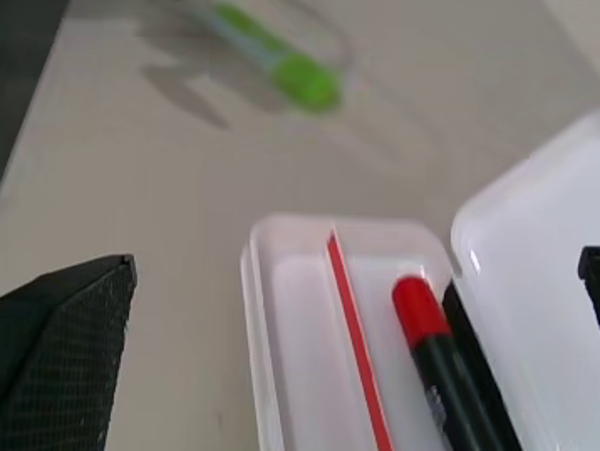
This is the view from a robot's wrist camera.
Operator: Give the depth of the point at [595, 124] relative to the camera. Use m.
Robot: Somewhere near 0.287 m.
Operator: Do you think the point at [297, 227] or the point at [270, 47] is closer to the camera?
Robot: The point at [297, 227] is nearer.
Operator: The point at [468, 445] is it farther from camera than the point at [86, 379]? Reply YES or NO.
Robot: YES.
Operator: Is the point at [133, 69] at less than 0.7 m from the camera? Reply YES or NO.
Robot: YES.
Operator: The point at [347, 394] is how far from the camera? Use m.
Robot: Its depth is about 0.253 m.
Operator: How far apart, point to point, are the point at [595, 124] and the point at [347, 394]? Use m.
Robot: Best guess: 0.159 m.
